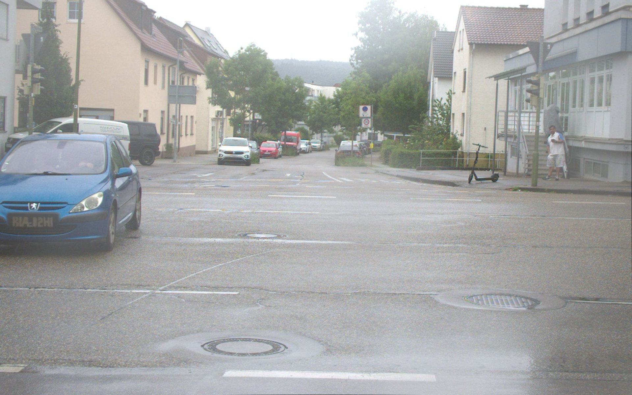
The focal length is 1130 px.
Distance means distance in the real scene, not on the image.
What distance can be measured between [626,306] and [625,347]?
78.3 inches

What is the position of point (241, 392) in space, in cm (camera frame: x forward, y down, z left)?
(763, 134, 49)

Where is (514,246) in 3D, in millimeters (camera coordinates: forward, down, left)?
(16143, 759, -2871)

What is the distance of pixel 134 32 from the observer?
61.4m

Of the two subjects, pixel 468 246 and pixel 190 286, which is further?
pixel 468 246

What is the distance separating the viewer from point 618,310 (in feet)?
36.8

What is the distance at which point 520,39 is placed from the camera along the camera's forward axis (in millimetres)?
69105

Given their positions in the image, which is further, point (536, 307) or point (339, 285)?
point (339, 285)

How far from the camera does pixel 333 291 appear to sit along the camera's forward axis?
1200cm

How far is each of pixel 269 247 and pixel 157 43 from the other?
4722 centimetres

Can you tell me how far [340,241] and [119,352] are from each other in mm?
8053

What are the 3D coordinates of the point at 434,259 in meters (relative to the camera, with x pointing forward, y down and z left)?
(14.66, 0.86, -1.57)

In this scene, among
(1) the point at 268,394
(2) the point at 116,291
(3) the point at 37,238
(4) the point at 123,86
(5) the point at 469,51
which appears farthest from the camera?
(5) the point at 469,51

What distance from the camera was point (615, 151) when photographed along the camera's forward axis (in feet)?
116

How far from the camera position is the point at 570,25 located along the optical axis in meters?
43.2

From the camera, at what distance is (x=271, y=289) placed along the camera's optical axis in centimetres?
1201

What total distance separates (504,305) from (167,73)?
191 feet

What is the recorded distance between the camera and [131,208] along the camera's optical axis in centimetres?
1545

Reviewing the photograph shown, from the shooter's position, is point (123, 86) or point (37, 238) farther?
point (123, 86)

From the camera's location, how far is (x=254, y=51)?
74.0 m

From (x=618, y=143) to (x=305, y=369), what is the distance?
1070 inches

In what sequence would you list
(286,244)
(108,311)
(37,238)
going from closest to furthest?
(108,311) < (37,238) < (286,244)

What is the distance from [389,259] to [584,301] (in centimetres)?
335
